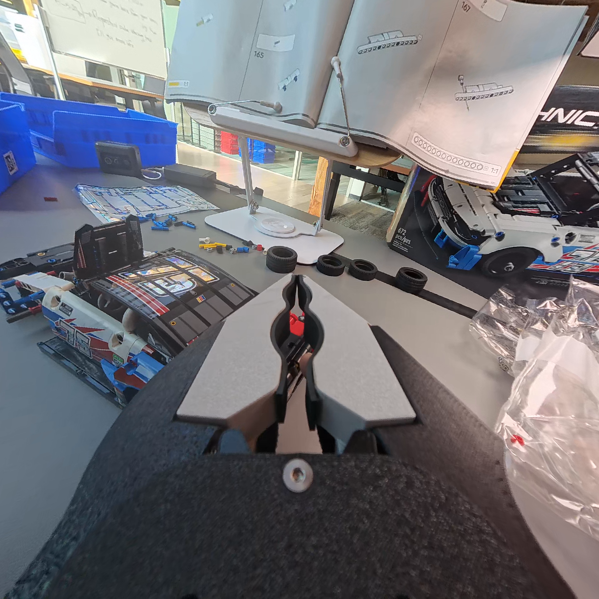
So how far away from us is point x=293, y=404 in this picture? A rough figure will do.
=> about 20 centimetres
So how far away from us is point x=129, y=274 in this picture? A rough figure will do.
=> about 18 centimetres
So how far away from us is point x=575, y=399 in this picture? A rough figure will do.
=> about 20 centimetres
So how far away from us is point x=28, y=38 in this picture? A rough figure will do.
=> about 278 centimetres
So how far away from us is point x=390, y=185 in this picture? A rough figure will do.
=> about 152 centimetres
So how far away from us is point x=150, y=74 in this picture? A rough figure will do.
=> about 246 centimetres
